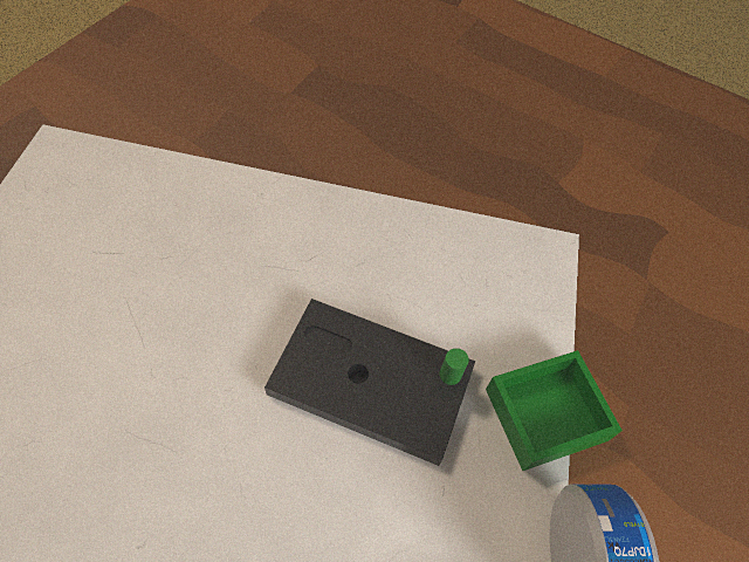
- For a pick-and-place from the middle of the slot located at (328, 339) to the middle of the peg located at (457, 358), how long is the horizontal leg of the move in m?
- Around 0.096 m
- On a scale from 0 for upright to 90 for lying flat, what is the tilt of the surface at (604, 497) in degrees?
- Around 45°
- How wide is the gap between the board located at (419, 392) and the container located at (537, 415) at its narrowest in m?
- Around 0.015 m
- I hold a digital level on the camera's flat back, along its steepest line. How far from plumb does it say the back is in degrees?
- Around 59°
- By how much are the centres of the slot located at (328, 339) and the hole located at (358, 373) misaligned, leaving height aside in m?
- Around 0.036 m
